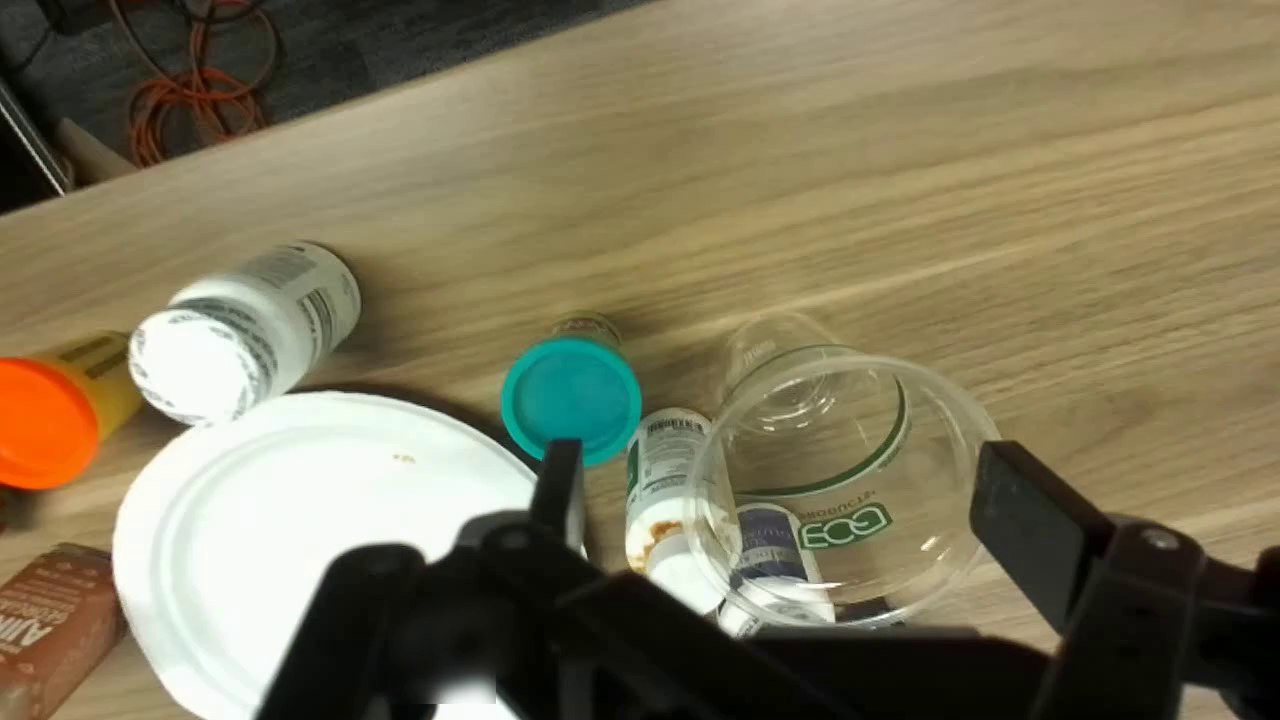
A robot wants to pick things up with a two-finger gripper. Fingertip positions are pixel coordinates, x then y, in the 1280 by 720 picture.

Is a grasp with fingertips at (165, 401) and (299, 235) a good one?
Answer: Yes

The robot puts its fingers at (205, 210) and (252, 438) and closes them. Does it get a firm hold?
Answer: Yes

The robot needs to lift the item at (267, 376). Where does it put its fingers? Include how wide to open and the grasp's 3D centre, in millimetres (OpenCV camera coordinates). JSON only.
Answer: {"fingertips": [[178, 252], [313, 408]], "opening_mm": 67, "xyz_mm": [-137, -10, 254]}

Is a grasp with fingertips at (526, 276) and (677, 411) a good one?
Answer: No

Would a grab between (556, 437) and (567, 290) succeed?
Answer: Yes

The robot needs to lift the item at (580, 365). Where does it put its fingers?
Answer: [[485, 404], [674, 346]]

